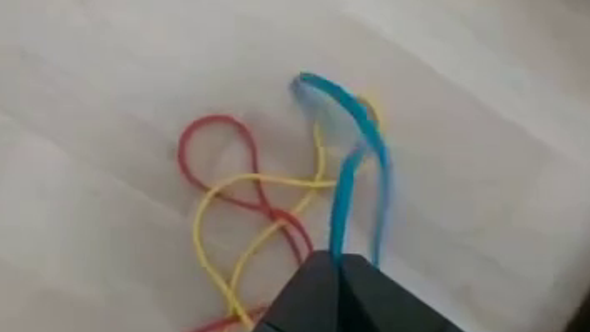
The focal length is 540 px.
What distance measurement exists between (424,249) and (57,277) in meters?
0.139

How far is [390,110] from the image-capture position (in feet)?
0.674

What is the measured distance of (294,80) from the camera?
0.657 feet

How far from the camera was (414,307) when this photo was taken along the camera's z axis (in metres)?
0.080

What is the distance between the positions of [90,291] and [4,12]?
10.3 cm

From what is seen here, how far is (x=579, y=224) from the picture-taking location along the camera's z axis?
0.217 meters

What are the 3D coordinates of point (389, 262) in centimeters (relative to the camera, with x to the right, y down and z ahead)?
(3.7, 3.8, 21.0)

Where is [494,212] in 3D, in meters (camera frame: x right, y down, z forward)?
(0.078, 0.018, 0.213)

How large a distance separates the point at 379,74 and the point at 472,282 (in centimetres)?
9.0

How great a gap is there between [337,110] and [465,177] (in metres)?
0.057

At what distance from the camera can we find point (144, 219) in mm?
198

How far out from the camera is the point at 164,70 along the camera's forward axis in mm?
195

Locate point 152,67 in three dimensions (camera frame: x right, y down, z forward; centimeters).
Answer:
(-5.1, -3.5, 19.4)

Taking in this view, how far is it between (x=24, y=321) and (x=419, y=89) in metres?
0.170

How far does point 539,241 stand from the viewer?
0.709 feet

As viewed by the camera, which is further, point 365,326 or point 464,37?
point 464,37

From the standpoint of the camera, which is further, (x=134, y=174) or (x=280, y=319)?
(x=134, y=174)

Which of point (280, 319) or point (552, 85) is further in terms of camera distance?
point (552, 85)

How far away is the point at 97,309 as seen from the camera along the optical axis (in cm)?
19.8

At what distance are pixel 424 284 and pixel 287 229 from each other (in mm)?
59

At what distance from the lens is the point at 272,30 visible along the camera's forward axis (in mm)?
198
